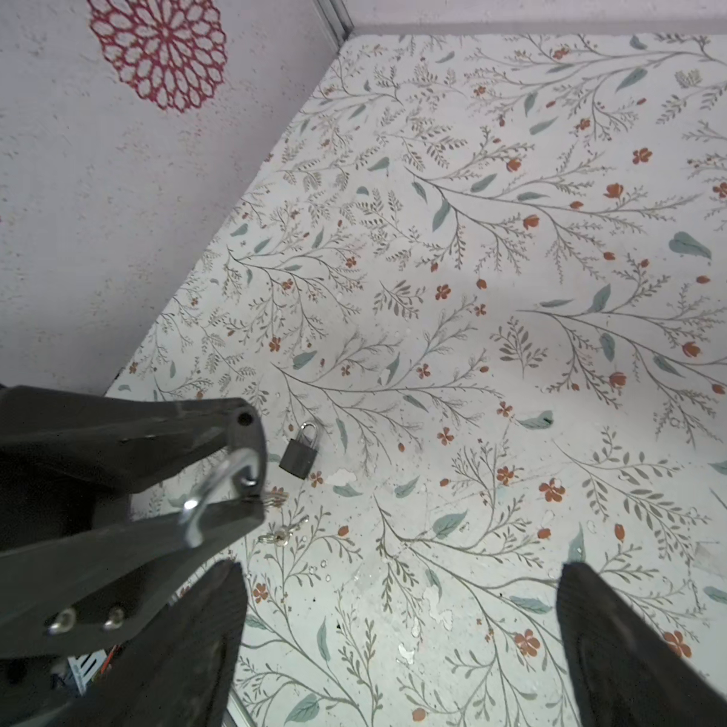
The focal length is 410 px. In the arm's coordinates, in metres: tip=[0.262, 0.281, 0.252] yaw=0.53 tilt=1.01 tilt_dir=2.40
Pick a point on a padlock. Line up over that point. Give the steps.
Padlock: at (298, 458)
Going straight down, the gripper lands at: (542, 577)
Offset right in the image ≈ -0.209 m
Offset up in the image ≈ 0.098 m
Image right, in the arm's axes = (cos(yaw), sin(yaw)) = (cos(0.53), sin(0.53)) = (0.863, 0.506)
Image up, in the arm's axes = (-sin(yaw), cos(yaw)) = (-0.506, 0.863)
Move = offset right * image right + offset up * image up = -0.209 * (0.863, 0.506) + 0.098 * (-0.506, 0.863) = (-0.230, -0.021) m
Target = tip + move = (0.262, 0.281) + (-0.230, -0.021) = (0.032, 0.260) m
Length of the move = sqrt((-0.230)^2 + (-0.021)^2) = 0.231 m
Lined up before the move (within 0.02 m)? 0.231 >= 0.02, so no
